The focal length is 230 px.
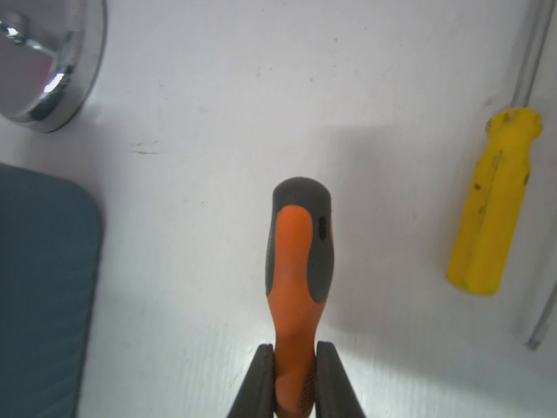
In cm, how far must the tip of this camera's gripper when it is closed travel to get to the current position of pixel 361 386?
5.0

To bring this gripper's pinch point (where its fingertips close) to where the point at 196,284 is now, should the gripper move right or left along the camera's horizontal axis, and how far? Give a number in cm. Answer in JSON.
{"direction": "left", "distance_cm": 6.0}

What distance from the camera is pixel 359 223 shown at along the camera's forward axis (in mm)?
120

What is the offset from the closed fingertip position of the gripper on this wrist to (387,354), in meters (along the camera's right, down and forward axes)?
(0.047, 0.011, 0.018)

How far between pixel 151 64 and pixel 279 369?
21.0 centimetres

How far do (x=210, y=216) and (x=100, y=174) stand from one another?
11.8cm

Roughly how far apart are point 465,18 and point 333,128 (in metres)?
0.072

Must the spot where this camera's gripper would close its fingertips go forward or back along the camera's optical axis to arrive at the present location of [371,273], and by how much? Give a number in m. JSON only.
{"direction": "forward", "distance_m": 0.023}

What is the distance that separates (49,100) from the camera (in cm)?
20.1

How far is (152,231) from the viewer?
0.171 metres

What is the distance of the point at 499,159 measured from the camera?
9.2cm

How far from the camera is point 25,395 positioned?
14.6cm

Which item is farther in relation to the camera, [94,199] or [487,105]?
[94,199]

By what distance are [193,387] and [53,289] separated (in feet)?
0.363

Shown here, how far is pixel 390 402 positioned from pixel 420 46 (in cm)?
16.2

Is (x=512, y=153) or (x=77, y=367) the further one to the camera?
(x=77, y=367)

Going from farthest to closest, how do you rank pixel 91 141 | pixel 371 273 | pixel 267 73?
pixel 91 141
pixel 267 73
pixel 371 273

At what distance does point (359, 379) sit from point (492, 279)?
0.241ft

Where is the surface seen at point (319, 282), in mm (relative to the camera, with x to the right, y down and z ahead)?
(14, 22, 75)

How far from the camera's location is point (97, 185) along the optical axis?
0.197 metres

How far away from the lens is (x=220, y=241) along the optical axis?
0.489ft

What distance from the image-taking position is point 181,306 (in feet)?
0.514

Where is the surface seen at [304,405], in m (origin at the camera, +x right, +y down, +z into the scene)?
(0.008, 0.059, 0.073)

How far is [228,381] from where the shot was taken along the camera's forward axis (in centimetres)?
14.0

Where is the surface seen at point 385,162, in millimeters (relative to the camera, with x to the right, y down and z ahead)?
(54, -22, 117)

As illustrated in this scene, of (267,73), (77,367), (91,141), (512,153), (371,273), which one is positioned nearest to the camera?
(512,153)

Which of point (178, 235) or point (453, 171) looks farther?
point (178, 235)
